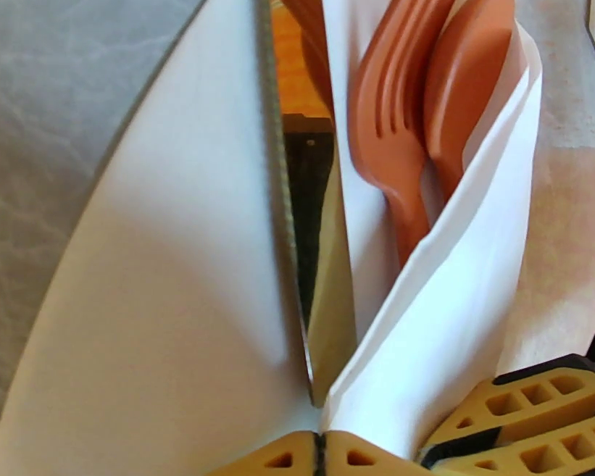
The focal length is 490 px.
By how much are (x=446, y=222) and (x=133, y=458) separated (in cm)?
7.8

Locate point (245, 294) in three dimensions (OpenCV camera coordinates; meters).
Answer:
(-0.009, 0.010, 0.083)

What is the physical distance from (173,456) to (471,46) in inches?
3.86

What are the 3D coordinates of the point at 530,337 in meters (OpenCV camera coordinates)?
(0.111, 0.049, 0.210)

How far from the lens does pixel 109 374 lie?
6.9 centimetres

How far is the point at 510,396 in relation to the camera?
0.130 m

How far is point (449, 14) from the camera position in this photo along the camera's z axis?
0.297ft

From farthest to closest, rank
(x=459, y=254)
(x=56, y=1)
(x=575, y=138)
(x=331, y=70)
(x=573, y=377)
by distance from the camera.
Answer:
(x=575, y=138) → (x=573, y=377) → (x=459, y=254) → (x=331, y=70) → (x=56, y=1)

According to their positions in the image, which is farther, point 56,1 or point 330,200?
point 330,200

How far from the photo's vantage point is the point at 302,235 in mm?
86

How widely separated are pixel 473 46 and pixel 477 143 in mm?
22

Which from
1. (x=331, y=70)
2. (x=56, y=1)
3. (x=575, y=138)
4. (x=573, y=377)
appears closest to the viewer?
(x=56, y=1)

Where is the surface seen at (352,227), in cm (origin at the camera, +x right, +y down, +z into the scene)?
(1.1, -0.2, 9.5)

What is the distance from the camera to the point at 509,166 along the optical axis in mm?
104

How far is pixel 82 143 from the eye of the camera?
0.193 feet

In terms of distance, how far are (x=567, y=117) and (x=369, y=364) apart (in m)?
0.152

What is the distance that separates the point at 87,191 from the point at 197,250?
2.0 cm

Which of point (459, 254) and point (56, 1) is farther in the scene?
point (459, 254)

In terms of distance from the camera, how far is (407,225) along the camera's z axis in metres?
0.101

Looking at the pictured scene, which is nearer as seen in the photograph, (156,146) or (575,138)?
(156,146)

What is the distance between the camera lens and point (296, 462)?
76 mm

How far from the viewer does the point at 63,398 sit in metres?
0.064
